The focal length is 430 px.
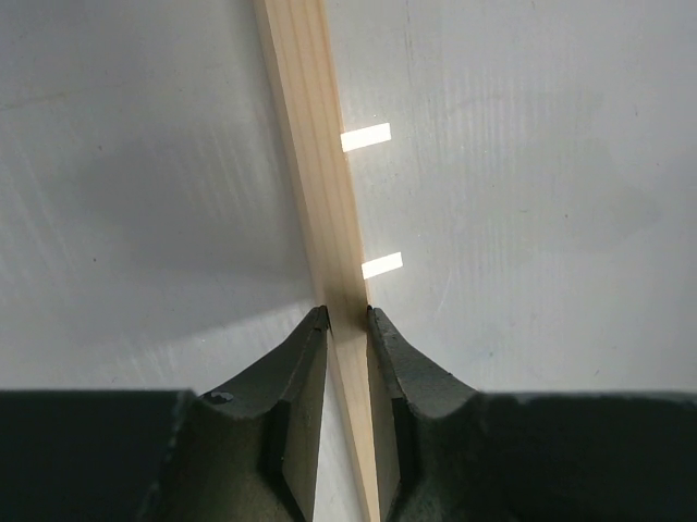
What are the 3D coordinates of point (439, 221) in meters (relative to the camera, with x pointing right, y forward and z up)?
(0.035, 0.169, 0.018)

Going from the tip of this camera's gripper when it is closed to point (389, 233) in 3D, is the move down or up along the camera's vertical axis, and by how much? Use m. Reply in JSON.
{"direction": "up", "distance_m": 0.030}

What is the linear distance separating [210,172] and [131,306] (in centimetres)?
5.3

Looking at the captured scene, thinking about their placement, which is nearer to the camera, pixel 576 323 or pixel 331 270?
pixel 331 270

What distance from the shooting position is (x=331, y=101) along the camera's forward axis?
13.8cm

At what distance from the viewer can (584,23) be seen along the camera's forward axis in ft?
0.521

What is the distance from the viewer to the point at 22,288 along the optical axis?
0.433 feet

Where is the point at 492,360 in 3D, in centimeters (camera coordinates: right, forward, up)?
(6.8, 20.5, -4.5)

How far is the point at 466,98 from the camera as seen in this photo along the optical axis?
6.10 inches

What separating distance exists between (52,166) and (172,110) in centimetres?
3.8

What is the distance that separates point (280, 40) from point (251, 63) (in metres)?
0.011

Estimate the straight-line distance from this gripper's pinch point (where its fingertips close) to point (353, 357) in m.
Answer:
0.028

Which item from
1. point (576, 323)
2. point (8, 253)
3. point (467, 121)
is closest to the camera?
point (8, 253)

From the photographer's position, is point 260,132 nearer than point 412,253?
Yes

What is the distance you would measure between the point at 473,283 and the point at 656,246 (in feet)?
0.350

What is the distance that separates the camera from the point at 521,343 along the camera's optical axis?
0.207m

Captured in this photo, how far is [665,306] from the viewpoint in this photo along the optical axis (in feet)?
0.764

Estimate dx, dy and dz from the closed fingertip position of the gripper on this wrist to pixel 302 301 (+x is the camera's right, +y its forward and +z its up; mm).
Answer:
(-17, 14, 4)

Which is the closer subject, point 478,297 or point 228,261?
point 228,261

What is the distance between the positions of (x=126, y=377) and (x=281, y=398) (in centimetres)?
10.6

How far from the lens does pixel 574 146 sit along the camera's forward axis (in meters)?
0.177

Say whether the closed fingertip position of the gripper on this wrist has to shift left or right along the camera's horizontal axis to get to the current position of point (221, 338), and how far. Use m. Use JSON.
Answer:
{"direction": "left", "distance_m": 0.046}

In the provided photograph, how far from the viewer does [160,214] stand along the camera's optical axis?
13.7cm

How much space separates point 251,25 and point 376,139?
0.174 ft

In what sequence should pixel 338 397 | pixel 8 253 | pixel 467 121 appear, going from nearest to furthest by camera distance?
1. pixel 8 253
2. pixel 467 121
3. pixel 338 397

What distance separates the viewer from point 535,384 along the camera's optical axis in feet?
0.725

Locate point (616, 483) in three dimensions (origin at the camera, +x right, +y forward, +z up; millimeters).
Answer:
(18, 29, -15)
